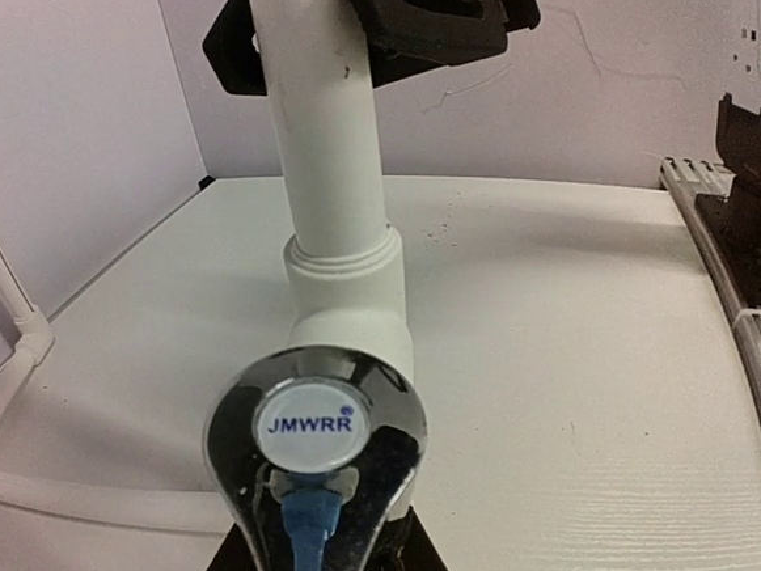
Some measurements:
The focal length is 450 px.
How far forward until the jaws are level with the pipe at [191, 512]?
(A) 0.096 meters
(B) 0.144 meters
(C) 0.064 meters
(D) 0.043 meters
A
How far to the side of the end effector does the pipe at [191, 512] lie?
(A) 0.090 meters to the right
(B) 0.090 meters to the left
B
Which one, up or down in the camera frame, makes the tool point straight at the pipe at [191, 512]?
(A) up
(B) down
B
